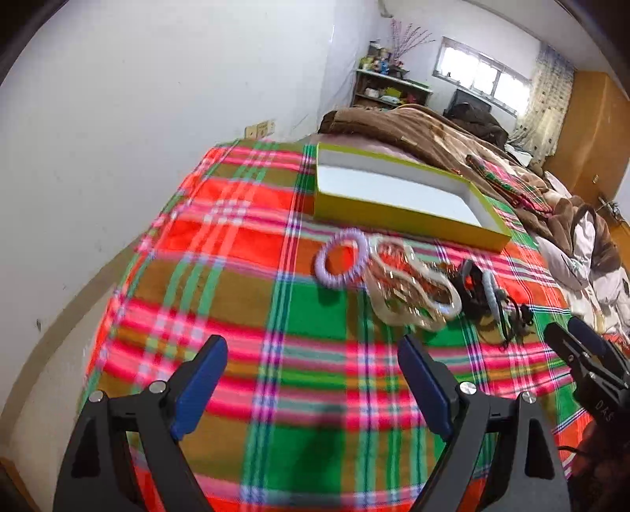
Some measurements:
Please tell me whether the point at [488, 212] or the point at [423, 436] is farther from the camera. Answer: the point at [488, 212]
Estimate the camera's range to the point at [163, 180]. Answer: approximately 74.6 cm
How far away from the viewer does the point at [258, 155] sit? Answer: approximately 34.6 cm
